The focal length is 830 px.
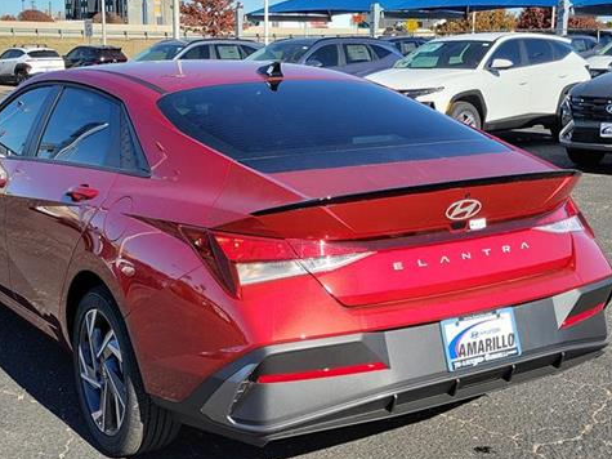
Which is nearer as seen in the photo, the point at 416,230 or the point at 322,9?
the point at 416,230

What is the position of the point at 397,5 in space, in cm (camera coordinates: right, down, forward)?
(327, -800, 2977)

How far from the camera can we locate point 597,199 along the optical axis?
8.87m

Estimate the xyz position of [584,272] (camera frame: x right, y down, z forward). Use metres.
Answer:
(1.09, 0.17, 3.31)

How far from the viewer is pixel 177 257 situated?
2.87 meters

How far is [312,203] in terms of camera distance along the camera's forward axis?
8.89ft

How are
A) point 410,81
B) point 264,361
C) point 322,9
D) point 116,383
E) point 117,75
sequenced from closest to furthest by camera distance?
point 264,361 < point 116,383 < point 117,75 < point 410,81 < point 322,9

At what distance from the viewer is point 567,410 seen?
386cm

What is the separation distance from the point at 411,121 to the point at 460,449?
4.85 ft

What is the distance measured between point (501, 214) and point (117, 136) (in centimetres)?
164

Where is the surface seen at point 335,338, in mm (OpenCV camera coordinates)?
(96, 354, 2713)

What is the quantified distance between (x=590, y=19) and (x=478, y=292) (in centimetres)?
7891

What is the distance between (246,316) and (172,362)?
0.40 metres

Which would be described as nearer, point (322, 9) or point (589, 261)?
point (589, 261)

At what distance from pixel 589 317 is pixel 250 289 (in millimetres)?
1445

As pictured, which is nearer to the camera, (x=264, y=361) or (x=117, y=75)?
(x=264, y=361)

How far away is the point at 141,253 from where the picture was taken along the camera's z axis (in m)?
3.02

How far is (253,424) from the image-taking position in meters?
2.71

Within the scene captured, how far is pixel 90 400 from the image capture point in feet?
11.6

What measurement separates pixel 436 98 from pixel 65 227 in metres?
8.81

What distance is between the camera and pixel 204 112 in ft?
11.7

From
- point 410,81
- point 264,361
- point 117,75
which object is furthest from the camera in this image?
point 410,81

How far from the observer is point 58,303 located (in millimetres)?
3738
